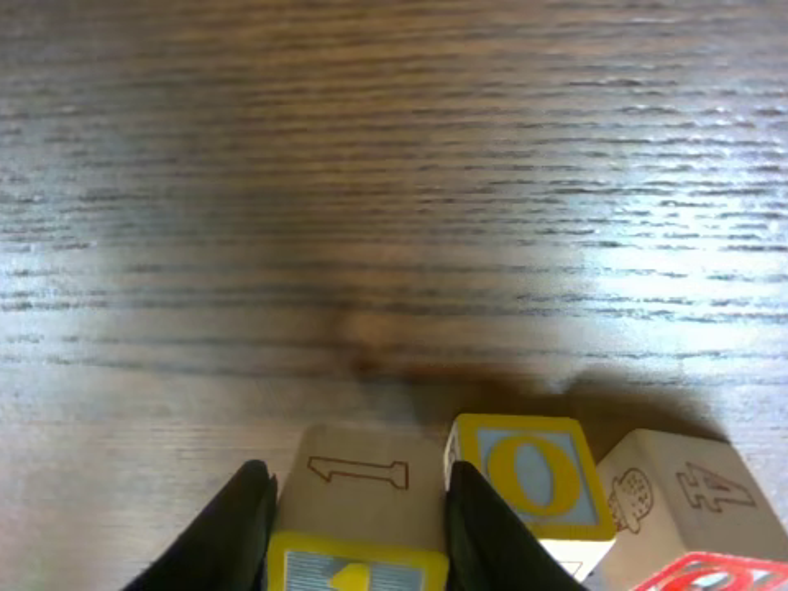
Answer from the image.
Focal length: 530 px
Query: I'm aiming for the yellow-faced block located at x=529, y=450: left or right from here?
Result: Right
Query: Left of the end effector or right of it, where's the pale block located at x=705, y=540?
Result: Right
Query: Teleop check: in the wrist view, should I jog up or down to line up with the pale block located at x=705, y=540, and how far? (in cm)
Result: Down 2.0 centimeters
